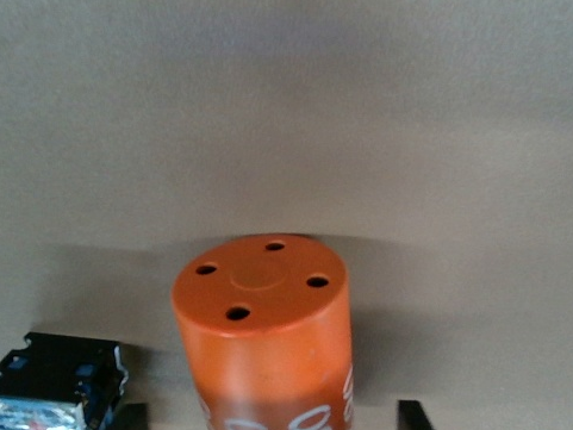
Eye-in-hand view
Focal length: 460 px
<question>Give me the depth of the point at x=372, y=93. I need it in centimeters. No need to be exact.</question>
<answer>roughly 12 cm</answer>
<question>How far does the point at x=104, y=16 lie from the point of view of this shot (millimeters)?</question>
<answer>roughly 114 mm</answer>
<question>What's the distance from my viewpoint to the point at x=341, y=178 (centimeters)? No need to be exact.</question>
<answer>roughly 13 cm</answer>
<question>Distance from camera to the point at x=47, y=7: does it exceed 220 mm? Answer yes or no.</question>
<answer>no</answer>
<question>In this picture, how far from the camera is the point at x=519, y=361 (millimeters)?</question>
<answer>roughly 151 mm</answer>
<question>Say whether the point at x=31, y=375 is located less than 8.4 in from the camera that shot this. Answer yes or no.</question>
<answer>yes</answer>
